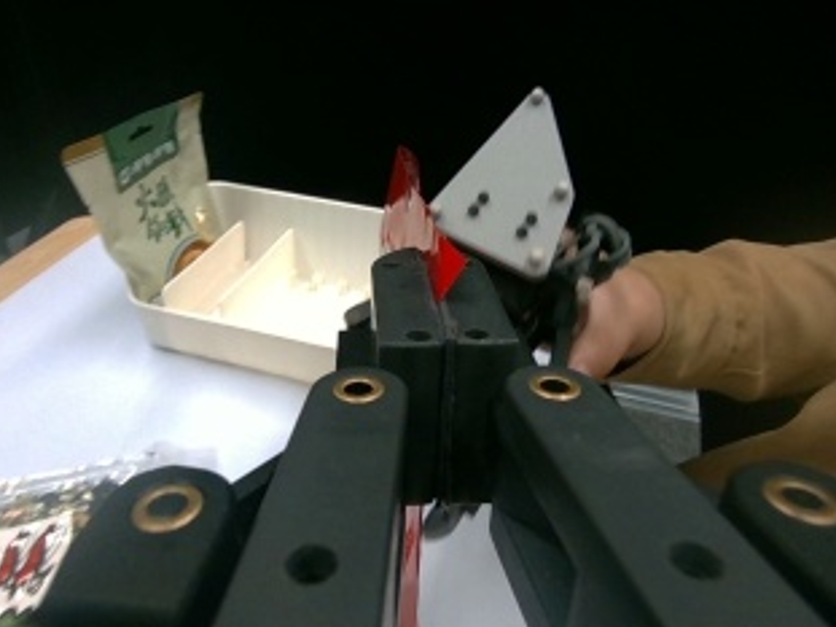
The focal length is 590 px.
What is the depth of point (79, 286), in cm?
54.7
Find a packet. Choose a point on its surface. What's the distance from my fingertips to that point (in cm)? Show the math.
Where the fingertips would meet: pixel (410, 298), depth ~ 10.8 cm
Packet: pixel (135, 168), depth ~ 42.8 cm
Ahead = object depth - fingertip depth = 42.8 - 10.8 = 32.0 cm
Right of the fingertips ~ -18.8 cm
Down from the fingertips ~ -11.0 cm
Straight-line distance = sqrt(ahead**2 + right**2 + down**2) = sqrt(32.0**2 + (-18.8)**2 + (-11.0)**2) = 38.7 cm
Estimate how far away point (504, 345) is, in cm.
8.6
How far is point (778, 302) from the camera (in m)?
0.346
